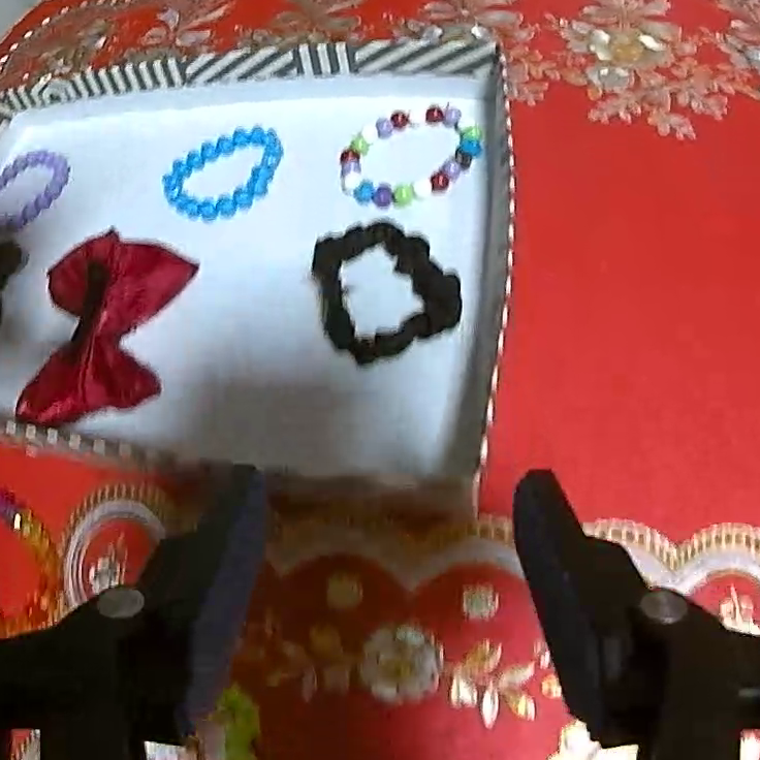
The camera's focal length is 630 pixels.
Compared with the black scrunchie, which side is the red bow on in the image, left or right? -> left
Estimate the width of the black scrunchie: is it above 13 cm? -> no
